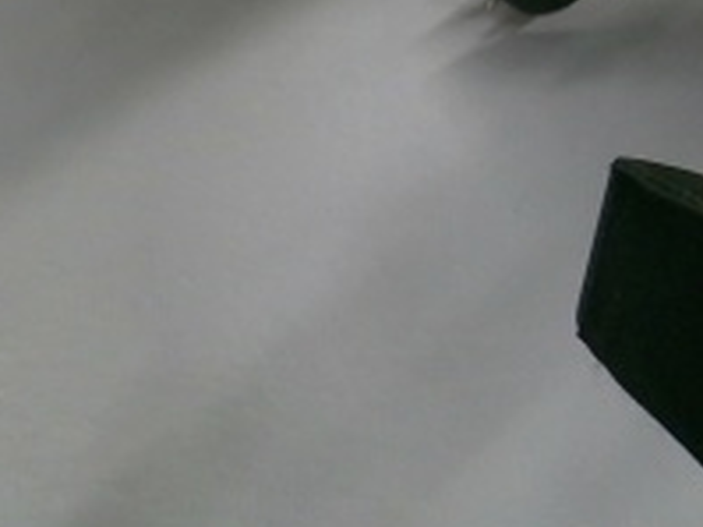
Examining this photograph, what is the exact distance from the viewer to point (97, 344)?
0.16m

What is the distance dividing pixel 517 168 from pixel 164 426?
10.0 centimetres

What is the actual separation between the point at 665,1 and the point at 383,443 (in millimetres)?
141

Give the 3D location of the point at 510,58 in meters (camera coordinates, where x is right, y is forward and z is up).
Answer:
(0.039, 0.202, 0.051)

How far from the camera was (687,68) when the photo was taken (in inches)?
8.05

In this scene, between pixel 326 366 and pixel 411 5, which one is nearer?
pixel 326 366

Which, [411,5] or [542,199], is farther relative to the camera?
[411,5]

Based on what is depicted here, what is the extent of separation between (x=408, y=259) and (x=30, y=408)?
87 mm

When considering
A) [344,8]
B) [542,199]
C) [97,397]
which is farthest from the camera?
[344,8]

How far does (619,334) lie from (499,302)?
0.07 m

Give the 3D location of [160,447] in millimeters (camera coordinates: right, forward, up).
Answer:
(-38, 148, -37)

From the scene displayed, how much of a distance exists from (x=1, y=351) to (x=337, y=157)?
88mm

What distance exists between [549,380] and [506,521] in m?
0.03

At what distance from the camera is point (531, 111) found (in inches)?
7.65

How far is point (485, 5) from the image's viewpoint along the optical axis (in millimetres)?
210

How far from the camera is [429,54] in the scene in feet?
0.66

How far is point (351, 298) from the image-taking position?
0.17 metres

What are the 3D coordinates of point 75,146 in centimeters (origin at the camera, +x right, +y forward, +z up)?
(-6.7, 17.9, 2.8)

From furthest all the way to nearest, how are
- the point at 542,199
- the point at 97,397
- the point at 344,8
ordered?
the point at 344,8 → the point at 542,199 → the point at 97,397

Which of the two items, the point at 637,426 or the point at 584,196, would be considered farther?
the point at 584,196

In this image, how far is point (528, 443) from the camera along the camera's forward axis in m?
0.16

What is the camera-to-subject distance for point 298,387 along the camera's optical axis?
15.7 centimetres

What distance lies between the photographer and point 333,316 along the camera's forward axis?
6.49 inches
